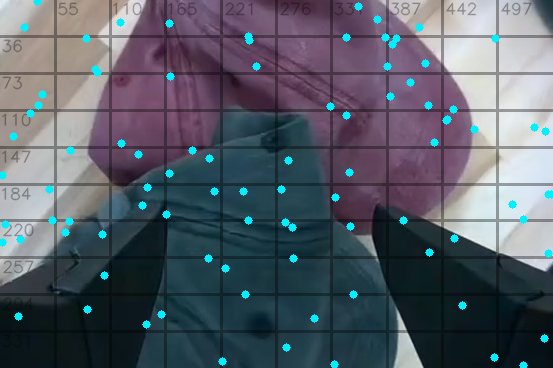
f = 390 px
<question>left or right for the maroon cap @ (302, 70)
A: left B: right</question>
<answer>B</answer>
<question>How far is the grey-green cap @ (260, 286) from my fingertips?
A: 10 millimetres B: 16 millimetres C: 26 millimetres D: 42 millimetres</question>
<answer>D</answer>
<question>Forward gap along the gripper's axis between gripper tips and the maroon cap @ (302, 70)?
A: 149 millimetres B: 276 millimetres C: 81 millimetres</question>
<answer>C</answer>
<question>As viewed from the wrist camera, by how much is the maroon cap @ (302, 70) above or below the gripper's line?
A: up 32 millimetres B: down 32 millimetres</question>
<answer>A</answer>
